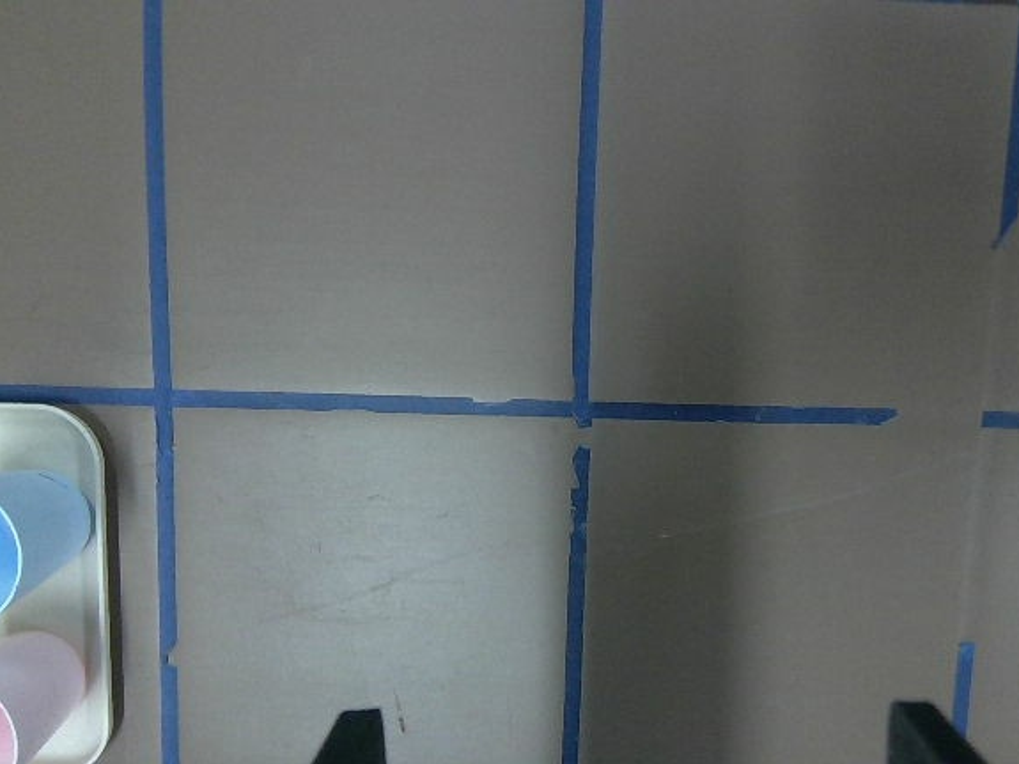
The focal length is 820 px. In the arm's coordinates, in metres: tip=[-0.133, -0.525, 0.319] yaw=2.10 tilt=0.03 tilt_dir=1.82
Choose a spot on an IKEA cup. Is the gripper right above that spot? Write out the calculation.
IKEA cup: at (41, 509)
Going straight down, the gripper lands at: (575, 464)
Offset right in the picture ≈ -0.274 m
Offset up in the picture ≈ -0.009 m
Picture right, in the arm's axes = (cos(yaw), sin(yaw)) = (cos(2.10), sin(2.10)) = (-0.505, 0.863)
Picture up, in the arm's axes = (-sin(yaw), cos(yaw)) = (-0.863, -0.505)
Move = offset right × picture right + offset up × picture up = -0.274 × (-0.505, 0.863) + (-0.009) × (-0.863, -0.505) = (0.146, -0.232) m
Target = tip + move = (-0.133, -0.525) + (0.146, -0.232) = (0.013, -0.757) m
Distance to move = √(0.146² + (-0.232)²) = 0.274 m
Lined up (within 0.02 m)? 0.274 ≥ 0.02, so no
